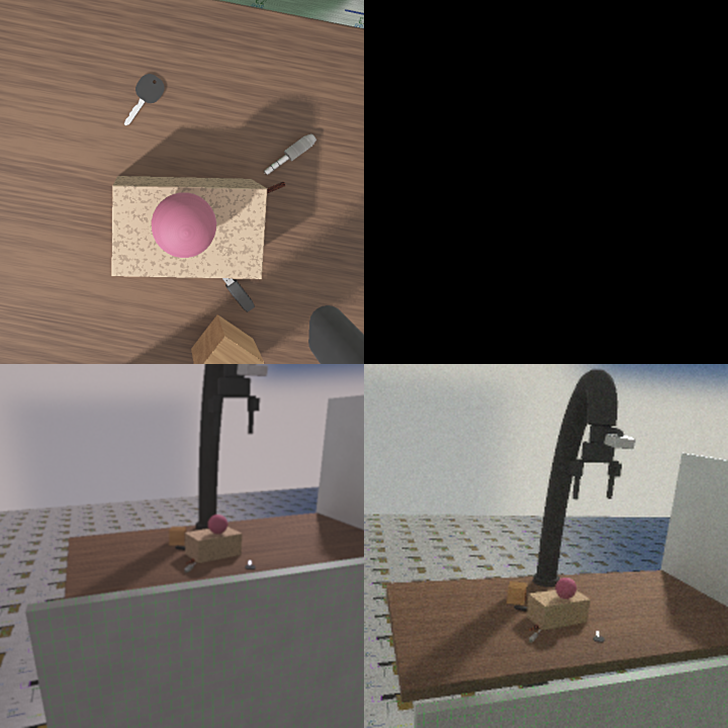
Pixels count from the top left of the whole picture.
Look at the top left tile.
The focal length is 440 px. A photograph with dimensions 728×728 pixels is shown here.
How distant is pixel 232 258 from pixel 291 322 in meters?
0.14

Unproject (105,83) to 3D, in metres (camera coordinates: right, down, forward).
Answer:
(-0.080, -0.103, 0.458)

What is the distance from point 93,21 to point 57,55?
0.166ft

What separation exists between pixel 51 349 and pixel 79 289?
7.9 centimetres

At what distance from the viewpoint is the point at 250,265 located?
0.43 m

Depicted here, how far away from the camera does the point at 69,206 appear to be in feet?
1.56

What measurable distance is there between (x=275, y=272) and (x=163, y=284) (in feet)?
0.41

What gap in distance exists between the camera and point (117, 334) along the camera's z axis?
0.50 metres

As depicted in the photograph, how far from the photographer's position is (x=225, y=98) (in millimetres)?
470

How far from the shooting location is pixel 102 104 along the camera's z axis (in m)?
0.46

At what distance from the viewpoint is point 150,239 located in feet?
1.37

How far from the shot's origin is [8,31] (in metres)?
0.44

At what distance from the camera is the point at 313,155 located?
0.49 metres

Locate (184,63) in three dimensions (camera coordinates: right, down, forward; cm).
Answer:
(0.2, -12.3, 46.2)

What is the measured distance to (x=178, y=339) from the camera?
0.51 metres

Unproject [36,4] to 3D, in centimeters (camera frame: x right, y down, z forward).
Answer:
(-14.7, -18.0, 44.2)

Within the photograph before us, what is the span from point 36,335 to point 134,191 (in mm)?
220
